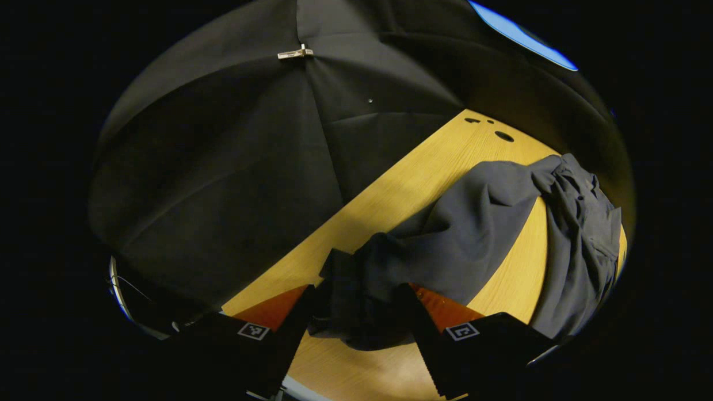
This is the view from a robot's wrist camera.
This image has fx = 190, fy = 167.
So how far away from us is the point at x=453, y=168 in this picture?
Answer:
approximately 24.7 centimetres
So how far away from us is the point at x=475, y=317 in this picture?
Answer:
approximately 6.9 centimetres
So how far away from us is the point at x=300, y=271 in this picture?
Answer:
approximately 15.4 centimetres
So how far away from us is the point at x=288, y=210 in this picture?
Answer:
approximately 58.5 centimetres
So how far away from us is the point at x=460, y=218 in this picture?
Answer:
approximately 16.5 centimetres
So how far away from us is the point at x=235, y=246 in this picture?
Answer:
approximately 50.9 centimetres
